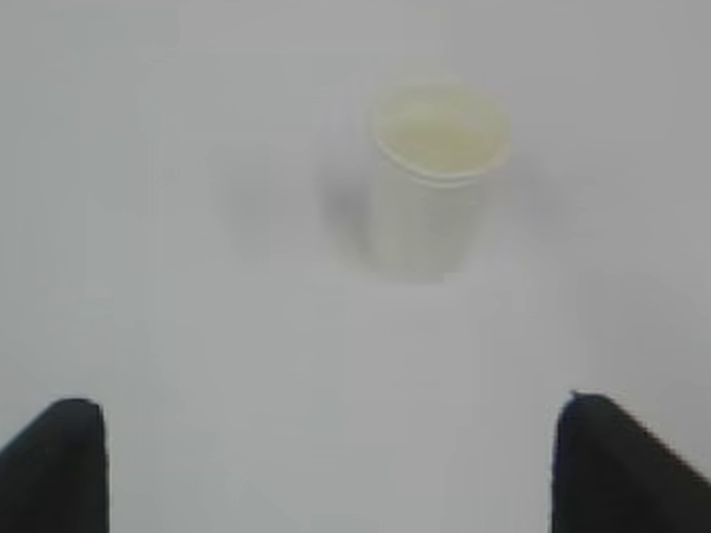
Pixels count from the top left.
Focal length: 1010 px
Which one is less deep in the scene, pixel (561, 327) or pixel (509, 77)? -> Pixel (561, 327).
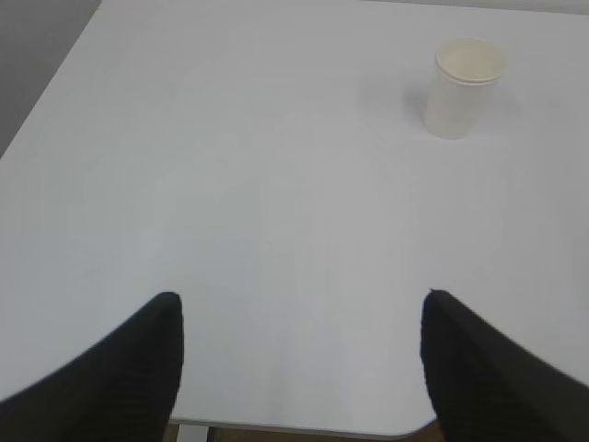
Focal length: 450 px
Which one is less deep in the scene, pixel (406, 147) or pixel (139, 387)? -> Pixel (139, 387).
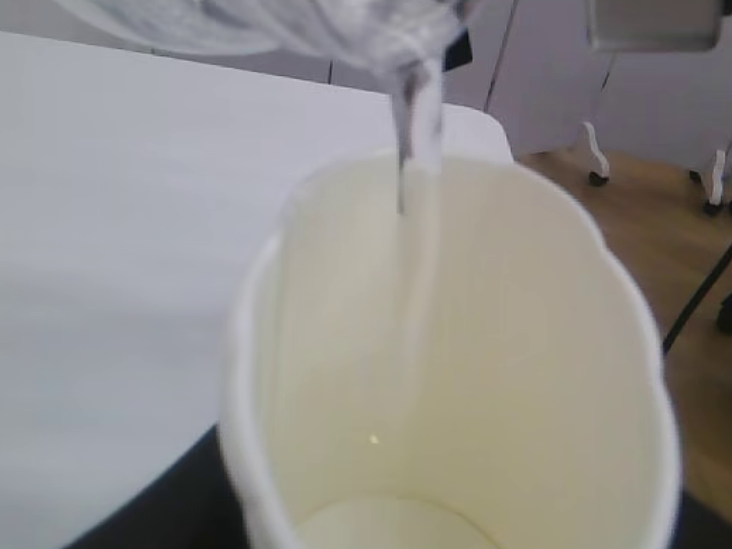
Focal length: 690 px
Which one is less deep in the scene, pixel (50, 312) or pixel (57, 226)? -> Pixel (50, 312).
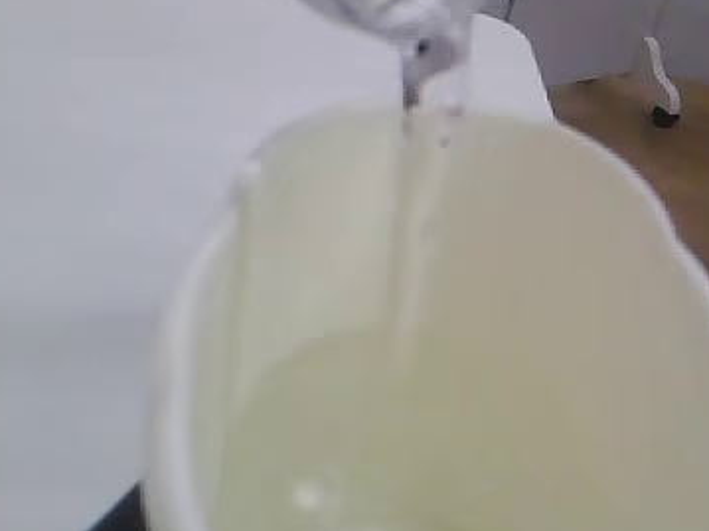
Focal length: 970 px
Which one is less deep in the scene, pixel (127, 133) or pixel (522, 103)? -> Pixel (127, 133).
